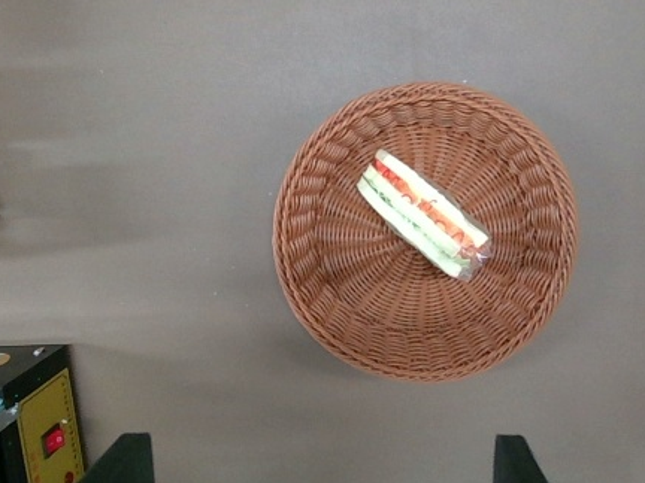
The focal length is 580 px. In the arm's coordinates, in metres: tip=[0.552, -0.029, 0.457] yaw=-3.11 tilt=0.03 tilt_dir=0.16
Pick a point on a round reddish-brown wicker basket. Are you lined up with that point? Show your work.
Round reddish-brown wicker basket: pixel (336, 285)
Going straight down, the gripper lands at: (368, 236)
Offset right in the image: about -0.034 m
Offset up in the image: about -0.052 m
Image right, in the arm's axes = (cos(yaw), sin(yaw)) = (cos(-3.11), sin(-3.11)) = (-1.000, -0.032)
Image up, in the arm's axes = (-sin(yaw), cos(yaw)) = (0.032, -1.000)
Move = offset right * image right + offset up * image up = -0.034 * (-1.000, -0.032) + (-0.052) * (0.032, -1.000) = (0.032, 0.053) m
New position = tip + move = (0.552, -0.029) + (0.032, 0.053) = (0.584, 0.024) m
Length of the move = sqrt(0.032^2 + 0.053^2) = 0.062 m
Lined up (within 0.02 m)? 0.062 >= 0.02, so no
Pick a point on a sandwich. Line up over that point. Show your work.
Sandwich: pixel (423, 215)
Going straight down, the gripper lands at: (368, 236)
Offset right in the image: about 0.051 m
Offset up in the image: about 0.029 m
Image right, in the arm's axes = (cos(yaw), sin(yaw)) = (cos(-3.11), sin(-3.11)) = (-1.000, -0.032)
Image up, in the arm's axes = (-sin(yaw), cos(yaw)) = (0.032, -1.000)
Move = offset right * image right + offset up * image up = 0.051 * (-1.000, -0.032) + 0.029 * (0.032, -1.000) = (-0.050, -0.031) m
New position = tip + move = (0.552, -0.029) + (-0.050, -0.031) = (0.502, -0.060) m
Length of the move = sqrt((-0.050)^2 + (-0.031)^2) = 0.059 m
Already lined up (within 0.02 m)? 0.059 >= 0.02, so no
